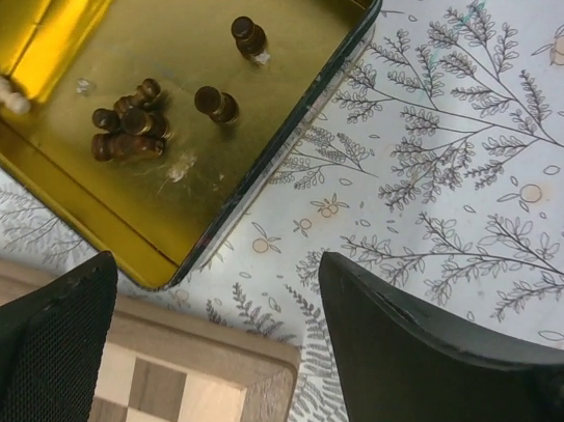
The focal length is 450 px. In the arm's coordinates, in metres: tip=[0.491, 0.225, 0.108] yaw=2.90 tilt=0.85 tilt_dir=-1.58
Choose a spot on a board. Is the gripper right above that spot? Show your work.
Board: pixel (193, 390)
Going straight down, the gripper lands at: (270, 231)
Offset right in the picture: about -0.037 m
Offset up in the picture: about -0.083 m
Picture right, in the arm's axes = (cos(yaw), sin(yaw)) = (cos(2.90), sin(2.90)) = (-0.971, 0.239)
Picture up, in the arm's axes = (-sin(yaw), cos(yaw)) = (-0.239, -0.971)
Move = offset right * picture right + offset up * picture up = -0.037 * (-0.971, 0.239) + (-0.083) * (-0.239, -0.971) = (0.056, 0.072) m
Target = tip + move = (0.491, 0.225) + (0.056, 0.072) = (0.547, 0.297) m
Distance to move = sqrt(0.056^2 + 0.072^2) = 0.091 m
Lined up (within 0.02 m)? 0.091 >= 0.02, so no
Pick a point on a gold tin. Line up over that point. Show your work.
Gold tin: pixel (108, 21)
Going straight down, the gripper lands at: (270, 231)
Offset right in the picture: about -0.094 m
Offset up in the picture: about 0.122 m
Picture right, in the arm's axes = (cos(yaw), sin(yaw)) = (cos(2.90), sin(2.90)) = (-0.971, 0.239)
Picture up, in the arm's axes = (-sin(yaw), cos(yaw)) = (-0.239, -0.971)
Move = offset right * picture right + offset up * picture up = -0.094 * (-0.971, 0.239) + 0.122 * (-0.239, -0.971) = (0.062, -0.141) m
Target = tip + move = (0.491, 0.225) + (0.062, -0.141) = (0.553, 0.084) m
Distance to move = sqrt(0.062^2 + (-0.141)^2) = 0.154 m
Lined up to begin with (within 0.02 m)? 0.154 >= 0.02, so no
